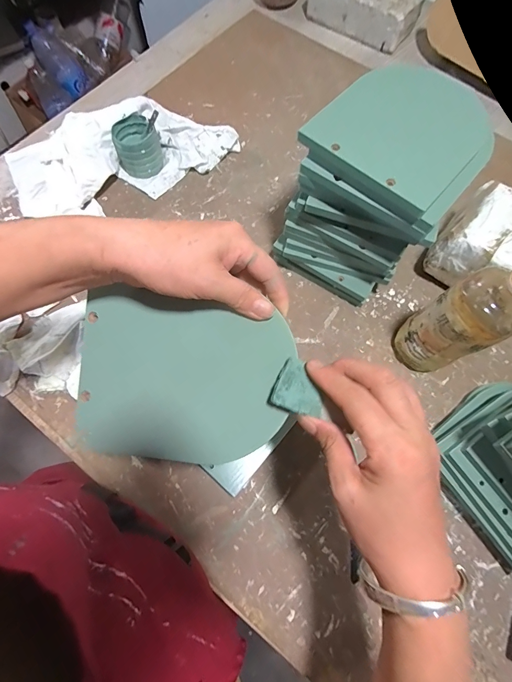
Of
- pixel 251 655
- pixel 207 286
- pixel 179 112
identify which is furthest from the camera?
pixel 251 655

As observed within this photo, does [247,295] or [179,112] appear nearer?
[247,295]

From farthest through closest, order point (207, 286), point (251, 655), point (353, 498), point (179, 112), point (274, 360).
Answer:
point (251, 655) > point (179, 112) > point (274, 360) > point (207, 286) > point (353, 498)

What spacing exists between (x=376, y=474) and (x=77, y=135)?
614 millimetres

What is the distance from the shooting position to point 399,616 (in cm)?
19.5

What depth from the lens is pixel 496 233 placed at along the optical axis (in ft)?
1.355

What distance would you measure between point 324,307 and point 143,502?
0.342 metres

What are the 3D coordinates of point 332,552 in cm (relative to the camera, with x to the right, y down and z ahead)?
(8.6, 23.7, 38.5)

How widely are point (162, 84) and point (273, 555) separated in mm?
808

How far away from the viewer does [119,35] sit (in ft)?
4.233

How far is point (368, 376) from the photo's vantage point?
0.217 meters

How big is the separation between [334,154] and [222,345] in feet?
0.735

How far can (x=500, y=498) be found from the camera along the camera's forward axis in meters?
0.351

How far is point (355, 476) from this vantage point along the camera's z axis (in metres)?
0.208

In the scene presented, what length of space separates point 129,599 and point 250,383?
15.2 cm

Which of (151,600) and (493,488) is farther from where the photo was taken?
(493,488)

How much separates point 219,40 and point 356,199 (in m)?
0.597

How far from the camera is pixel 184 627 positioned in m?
0.211

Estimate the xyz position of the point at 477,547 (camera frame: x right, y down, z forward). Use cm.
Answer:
(25.2, 23.5, 39.0)

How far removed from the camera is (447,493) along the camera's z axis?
16.19 inches

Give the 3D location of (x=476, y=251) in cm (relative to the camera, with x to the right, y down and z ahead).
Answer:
(26.7, -10.8, 41.6)

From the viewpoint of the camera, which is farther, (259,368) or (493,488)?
(493,488)

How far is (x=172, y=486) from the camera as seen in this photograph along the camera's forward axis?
40.4cm
